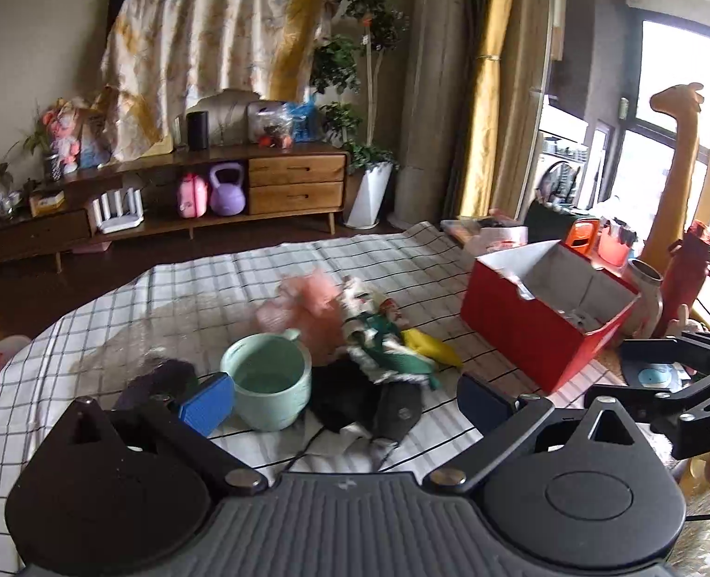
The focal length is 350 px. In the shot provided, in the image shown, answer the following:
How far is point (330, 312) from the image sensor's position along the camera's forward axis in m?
0.427

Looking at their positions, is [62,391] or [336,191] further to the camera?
[336,191]

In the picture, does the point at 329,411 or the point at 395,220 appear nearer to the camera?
the point at 329,411

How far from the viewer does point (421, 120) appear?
179.6 cm

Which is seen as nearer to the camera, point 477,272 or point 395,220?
point 477,272

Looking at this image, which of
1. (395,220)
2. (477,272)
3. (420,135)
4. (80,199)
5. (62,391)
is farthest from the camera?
(395,220)

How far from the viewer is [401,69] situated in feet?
5.747

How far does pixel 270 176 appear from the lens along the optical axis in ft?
5.375

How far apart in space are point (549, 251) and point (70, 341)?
34.37 inches

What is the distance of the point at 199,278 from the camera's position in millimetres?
577

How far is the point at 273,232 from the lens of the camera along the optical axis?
188.8cm

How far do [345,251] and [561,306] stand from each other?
0.460m

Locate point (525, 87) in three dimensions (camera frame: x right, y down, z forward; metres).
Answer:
(0.954, -1.113, 1.526)

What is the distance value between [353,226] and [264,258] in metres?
1.439

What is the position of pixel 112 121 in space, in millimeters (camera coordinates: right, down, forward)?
(-1208, -845, 1281)

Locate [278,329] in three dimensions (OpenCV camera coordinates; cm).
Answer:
(-9.2, 4.9, 41.3)

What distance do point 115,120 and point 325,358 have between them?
171.4cm

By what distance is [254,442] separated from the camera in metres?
0.329

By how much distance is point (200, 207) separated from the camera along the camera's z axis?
5.200ft

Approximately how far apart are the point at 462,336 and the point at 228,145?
1706 mm

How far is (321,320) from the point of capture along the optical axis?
0.425 m

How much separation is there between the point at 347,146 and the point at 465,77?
0.793 meters

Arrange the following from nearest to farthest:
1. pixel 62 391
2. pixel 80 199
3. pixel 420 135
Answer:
1. pixel 62 391
2. pixel 80 199
3. pixel 420 135
